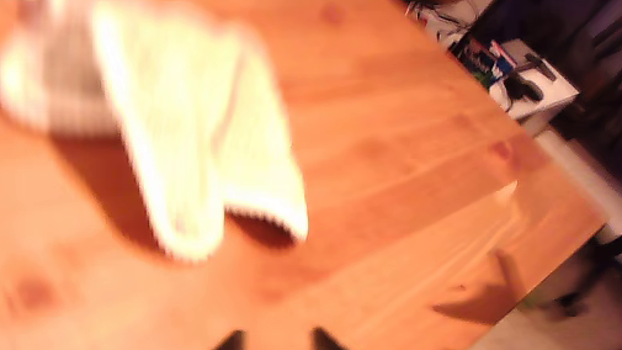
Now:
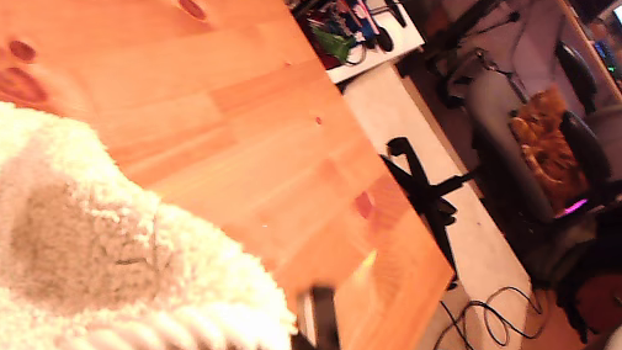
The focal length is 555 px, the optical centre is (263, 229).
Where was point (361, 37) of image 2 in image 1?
[499, 72]
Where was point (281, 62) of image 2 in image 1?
[411, 48]
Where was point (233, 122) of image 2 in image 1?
[372, 78]
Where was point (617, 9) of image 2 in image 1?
out of view
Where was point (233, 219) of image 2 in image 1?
[376, 134]
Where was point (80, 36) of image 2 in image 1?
[255, 18]
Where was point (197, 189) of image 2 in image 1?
[345, 112]
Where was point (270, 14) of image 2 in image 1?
[398, 20]
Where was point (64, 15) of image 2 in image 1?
[244, 7]
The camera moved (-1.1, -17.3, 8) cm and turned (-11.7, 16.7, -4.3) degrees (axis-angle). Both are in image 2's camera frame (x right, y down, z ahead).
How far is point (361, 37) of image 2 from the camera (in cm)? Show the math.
Same point in image 1: (499, 72)
Lens distortion: small
Corrected for the turn = (499, 72) rotated by (11.7, -16.7, 4.3) degrees = (350, -29)
Parallax in y = -29 - 37 = -66 px
Pixels from centre = -29 - 229 = -258 px
Depth = (focal length × move down - pixels from centre × move ahead) / parallax = (555 × (-17.3) - (-258) × 8) / (-66) = (-9601.5 - (-2064)) / (-66) = -7537.5 / (-66) = 114.2 cm
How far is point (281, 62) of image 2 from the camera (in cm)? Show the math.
Same point in image 1: (411, 48)
Lens distortion: small
Corrected for the turn = (411, 48) rotated by (11.7, -16.7, 4.3) degrees = (269, -72)
Parallax in y = -72 - 62 = -134 px
Pixels from centre = -72 - 229 = -301 px
Depth = (focal length × move down - pixels from centre × move ahead) / parallax = (555 × (-17.3) - (-301) × 8) / (-134) = (-9601.5 - (-2408)) / (-134) = -7193.5 / (-134) = 53.7 cm
